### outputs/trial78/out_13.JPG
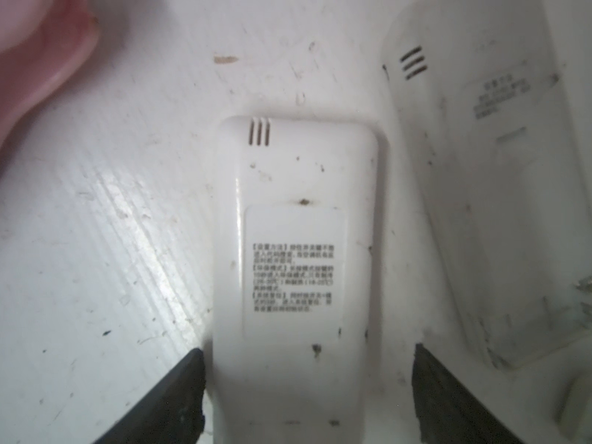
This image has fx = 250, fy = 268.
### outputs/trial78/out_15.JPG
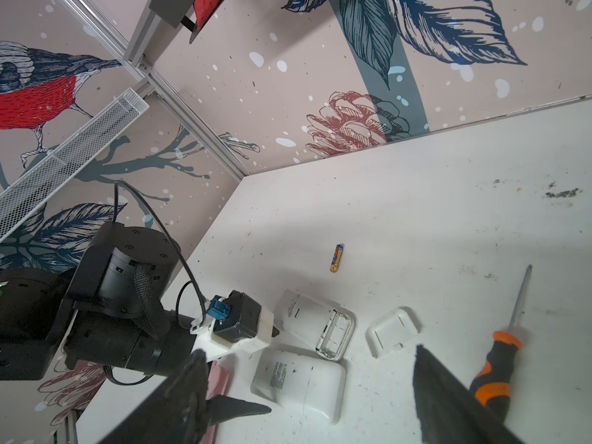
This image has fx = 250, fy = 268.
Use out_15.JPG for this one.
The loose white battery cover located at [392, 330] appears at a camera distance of 28cm.
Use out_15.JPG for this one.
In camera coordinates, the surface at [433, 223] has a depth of 32cm.
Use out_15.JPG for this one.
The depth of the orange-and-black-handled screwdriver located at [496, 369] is 19cm.
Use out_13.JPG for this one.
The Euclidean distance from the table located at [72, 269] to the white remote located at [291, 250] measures 8cm.
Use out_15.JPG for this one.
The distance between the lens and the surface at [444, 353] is 23cm.
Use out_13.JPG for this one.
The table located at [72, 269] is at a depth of 9cm.
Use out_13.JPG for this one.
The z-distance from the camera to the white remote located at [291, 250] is 8cm.
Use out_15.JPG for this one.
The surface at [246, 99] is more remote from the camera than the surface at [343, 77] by 17cm.
